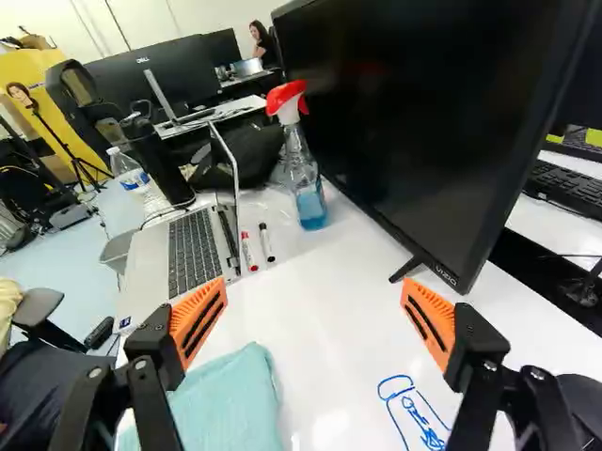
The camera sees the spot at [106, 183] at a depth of 316.8 cm.
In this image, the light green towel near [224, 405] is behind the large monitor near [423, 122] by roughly 3.9 cm.
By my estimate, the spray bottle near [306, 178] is 43.1 cm from the camera.
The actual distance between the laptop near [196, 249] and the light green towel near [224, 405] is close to 33.1 cm.
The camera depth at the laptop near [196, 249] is 50.4 cm.
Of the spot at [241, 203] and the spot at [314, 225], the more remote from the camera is the spot at [241, 203].
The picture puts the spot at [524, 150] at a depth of 15.7 cm.
